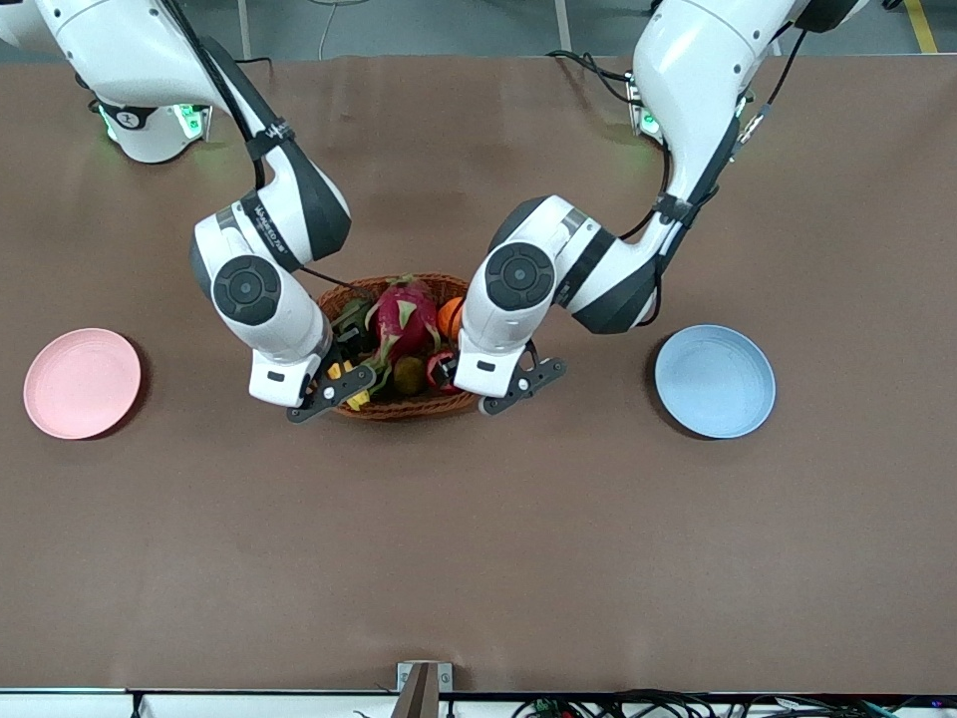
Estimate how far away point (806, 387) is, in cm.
111.2
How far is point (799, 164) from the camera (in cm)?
127.0
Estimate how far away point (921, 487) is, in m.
1.05
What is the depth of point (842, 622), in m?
0.98
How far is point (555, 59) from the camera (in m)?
1.37
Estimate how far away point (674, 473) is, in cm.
106.3
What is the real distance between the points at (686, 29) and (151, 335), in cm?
94.8
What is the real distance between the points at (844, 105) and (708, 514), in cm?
89.9
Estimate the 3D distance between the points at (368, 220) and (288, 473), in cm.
48.8
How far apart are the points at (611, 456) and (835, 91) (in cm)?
92.1
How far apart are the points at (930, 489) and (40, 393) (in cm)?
146.7
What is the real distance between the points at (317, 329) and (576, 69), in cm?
94.1
